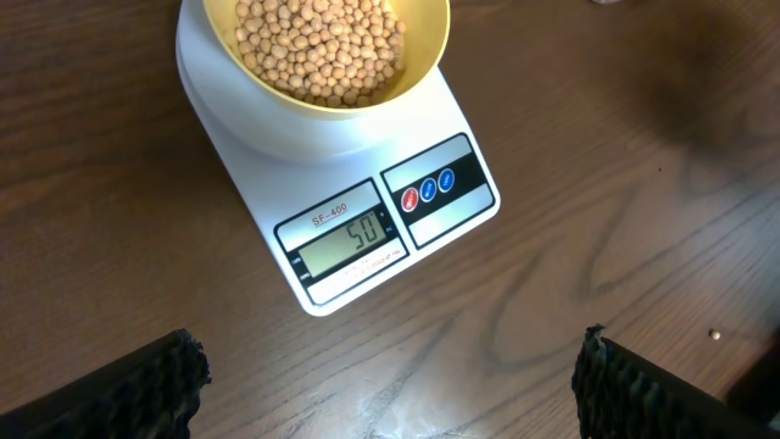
- how far till the fingertips are even with the bowl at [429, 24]
Use mm.
- 170 millimetres
- Is the scale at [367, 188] further left than the gripper is? True or false?
- True
- Which way should I jog the tool to line it up with the bowl, left or right?
- Right
- What is the remaining forward travel for the fingers to reach the scale? Use mm.
- 158 millimetres
